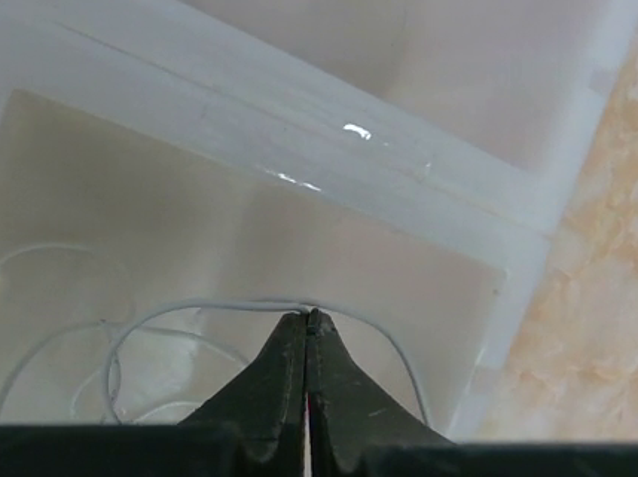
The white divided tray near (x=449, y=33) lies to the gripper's right.
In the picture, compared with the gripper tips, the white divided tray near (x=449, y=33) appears higher.
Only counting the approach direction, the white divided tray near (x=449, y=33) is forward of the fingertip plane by 8 centimeters.
